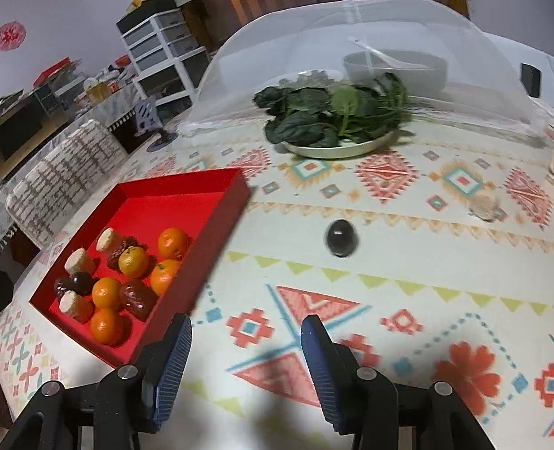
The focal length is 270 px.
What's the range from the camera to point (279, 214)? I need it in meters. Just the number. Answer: 0.277
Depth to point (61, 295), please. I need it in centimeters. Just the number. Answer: 23.5
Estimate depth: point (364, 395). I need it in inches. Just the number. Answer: 2.6
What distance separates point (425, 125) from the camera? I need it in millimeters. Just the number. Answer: 343
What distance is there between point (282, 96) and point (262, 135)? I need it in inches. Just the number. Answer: 3.2
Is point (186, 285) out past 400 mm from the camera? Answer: no
